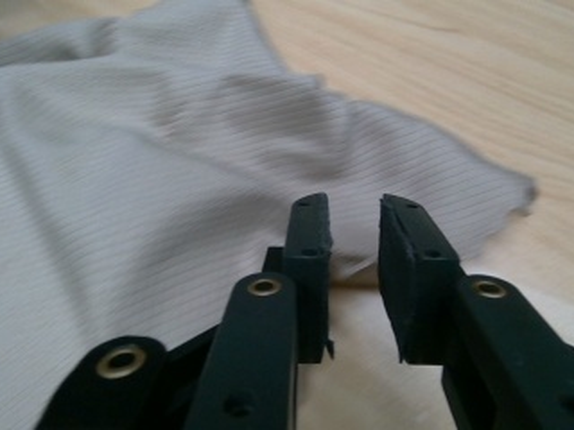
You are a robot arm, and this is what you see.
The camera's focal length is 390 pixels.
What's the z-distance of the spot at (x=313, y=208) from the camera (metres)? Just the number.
0.096

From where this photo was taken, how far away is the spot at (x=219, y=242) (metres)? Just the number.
0.130

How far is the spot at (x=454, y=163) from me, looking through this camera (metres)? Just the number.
0.145

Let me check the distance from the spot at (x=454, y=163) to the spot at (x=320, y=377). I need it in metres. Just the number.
0.092

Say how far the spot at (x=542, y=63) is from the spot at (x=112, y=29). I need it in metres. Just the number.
0.216

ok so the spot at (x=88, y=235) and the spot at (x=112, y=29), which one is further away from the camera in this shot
spot at (x=112, y=29)

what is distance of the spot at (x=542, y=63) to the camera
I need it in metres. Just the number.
0.185

